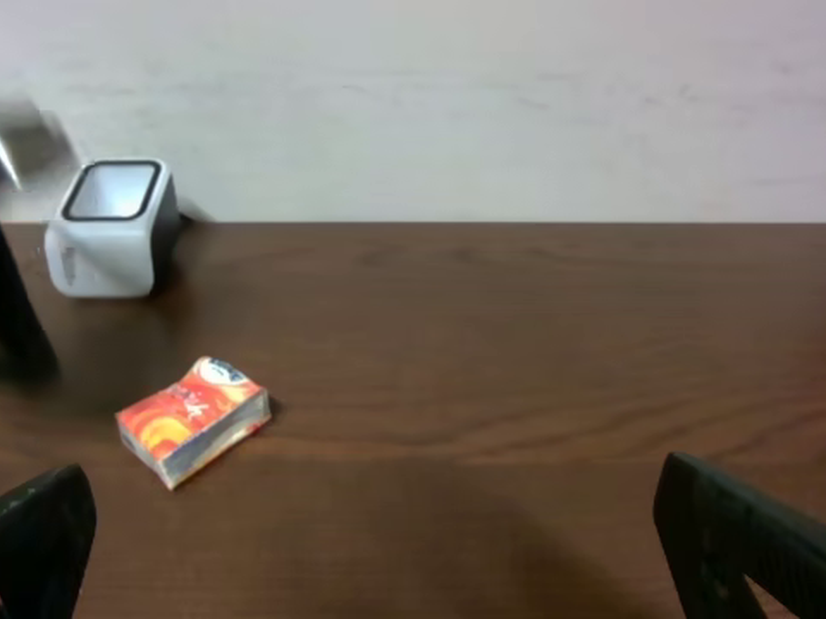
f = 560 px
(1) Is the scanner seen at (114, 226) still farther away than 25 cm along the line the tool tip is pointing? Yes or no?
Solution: Yes
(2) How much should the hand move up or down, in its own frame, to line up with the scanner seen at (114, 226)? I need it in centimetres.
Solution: 5.3 cm down
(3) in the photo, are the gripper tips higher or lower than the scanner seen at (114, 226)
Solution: Lower
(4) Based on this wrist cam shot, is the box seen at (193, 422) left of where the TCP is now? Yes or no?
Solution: Yes
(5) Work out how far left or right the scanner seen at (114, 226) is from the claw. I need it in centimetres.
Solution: 20.1 cm left
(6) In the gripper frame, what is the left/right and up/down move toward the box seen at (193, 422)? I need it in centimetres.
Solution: 9.4 cm left / 11.1 cm down
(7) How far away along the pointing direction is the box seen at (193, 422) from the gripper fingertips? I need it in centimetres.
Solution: About 17.6 cm
